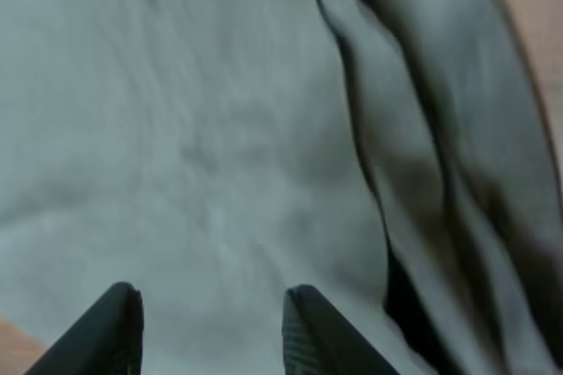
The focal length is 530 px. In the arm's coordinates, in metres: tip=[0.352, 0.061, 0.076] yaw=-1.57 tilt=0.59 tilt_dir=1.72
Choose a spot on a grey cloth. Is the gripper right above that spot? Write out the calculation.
Grey cloth: pixel (206, 13)
Where the gripper would land: (362, 127)
Offset right in the image ≈ -0.056 m
Offset up in the image ≈ 0.023 m
Image right, in the arm's axes = (cos(yaw), sin(yaw)) = (cos(-1.57), sin(-1.57)) = (0.001, -1.000)
Image up, in the arm's axes = (-sin(yaw), cos(yaw)) = (1.000, 0.001)
Move = offset right · image right + offset up · image up = -0.056 · (0.001, -1.000) + 0.023 · (1.000, 0.001) = (0.023, 0.056) m
Target = tip + move = (0.352, 0.061) + (0.023, 0.056) = (0.375, 0.117) m
Length of the move = √(0.023² + 0.056²) = 0.061 m
Lined up (within 0.02 m)? 0.061 ≥ 0.02, so no
